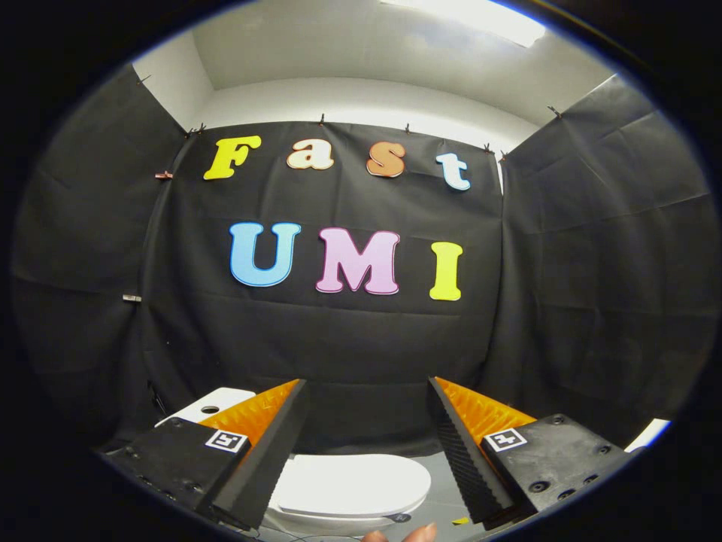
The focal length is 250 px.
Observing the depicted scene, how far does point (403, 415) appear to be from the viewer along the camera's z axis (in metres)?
0.950

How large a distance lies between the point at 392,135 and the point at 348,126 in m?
0.257

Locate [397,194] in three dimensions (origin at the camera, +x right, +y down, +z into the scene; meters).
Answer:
(0.172, -0.424, 1.128)

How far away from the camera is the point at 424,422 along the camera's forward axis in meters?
0.962

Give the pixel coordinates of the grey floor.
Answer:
(444, 482)

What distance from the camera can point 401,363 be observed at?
3.218 ft

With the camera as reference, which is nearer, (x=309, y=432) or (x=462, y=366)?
(x=309, y=432)

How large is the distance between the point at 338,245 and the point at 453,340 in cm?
71.6

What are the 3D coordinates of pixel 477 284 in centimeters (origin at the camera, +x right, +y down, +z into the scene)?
(56.8, 6.9, 110.3)

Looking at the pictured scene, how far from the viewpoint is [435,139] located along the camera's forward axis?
122.9 centimetres

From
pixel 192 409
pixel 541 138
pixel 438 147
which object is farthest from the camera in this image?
pixel 438 147

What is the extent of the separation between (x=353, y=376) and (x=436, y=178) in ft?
3.875

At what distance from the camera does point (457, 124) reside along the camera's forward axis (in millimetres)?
1288

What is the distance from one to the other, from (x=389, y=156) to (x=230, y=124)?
1032 mm

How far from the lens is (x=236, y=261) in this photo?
37.37 inches

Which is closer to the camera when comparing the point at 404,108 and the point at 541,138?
the point at 541,138

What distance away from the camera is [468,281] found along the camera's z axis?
1097mm

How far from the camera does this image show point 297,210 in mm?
1035
